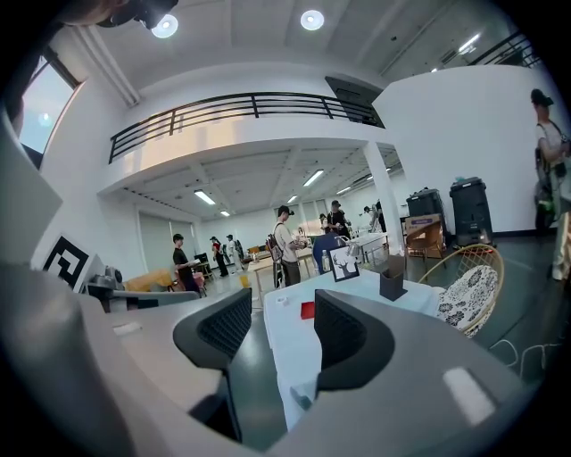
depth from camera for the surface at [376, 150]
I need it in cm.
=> That's 216.3 centimeters.
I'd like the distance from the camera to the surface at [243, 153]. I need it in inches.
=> Somewhere near 91.5 inches.
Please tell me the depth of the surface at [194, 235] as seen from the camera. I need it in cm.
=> 452.0 centimeters or so.
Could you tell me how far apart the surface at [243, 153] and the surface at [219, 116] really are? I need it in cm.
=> Estimated: 78.7 centimeters.
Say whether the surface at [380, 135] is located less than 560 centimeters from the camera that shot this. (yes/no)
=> yes
